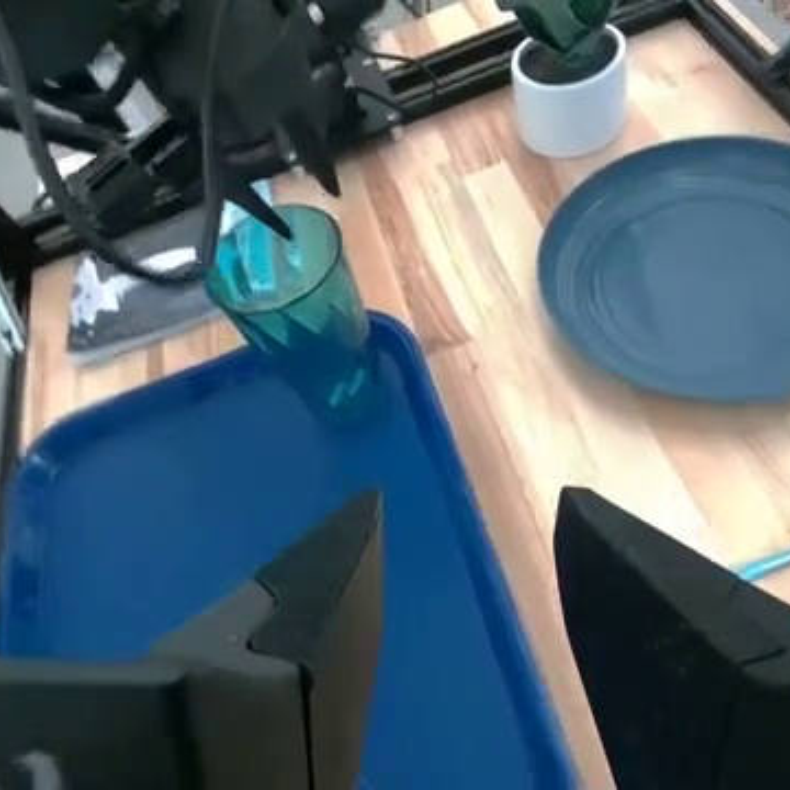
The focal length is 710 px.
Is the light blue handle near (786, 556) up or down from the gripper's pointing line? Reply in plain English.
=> In the gripper frame, pointing straight at the light blue handle near (786, 556) requires the gripper to move down.
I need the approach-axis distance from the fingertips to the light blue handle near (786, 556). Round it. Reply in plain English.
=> To be level with the light blue handle near (786, 556), the gripper must still advance 11 inches.
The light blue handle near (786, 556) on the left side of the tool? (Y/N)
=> N.
